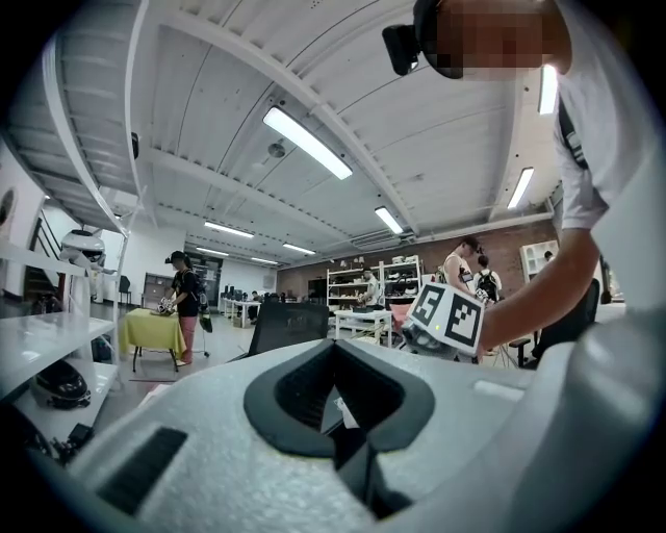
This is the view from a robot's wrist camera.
1. Find the depth of the point at (235,224). Measure in m.
3.89 meters.
2. How much more remote from the camera is the point at (261,188) than the point at (280,312) (m)?
1.62 meters.
3. Which lies at a shorter distance from the camera: the point at (338,197) or the point at (299,335)?
The point at (299,335).
4. Please report the distance between the lens and the point at (355,247). Measure in m.
4.85 meters.
5. Distance of the point at (338,197) relative to the point at (261,188) (m)?
1.49 meters.
6. Is the point at (358,281) more distant from the camera than 2 meters?
Yes.
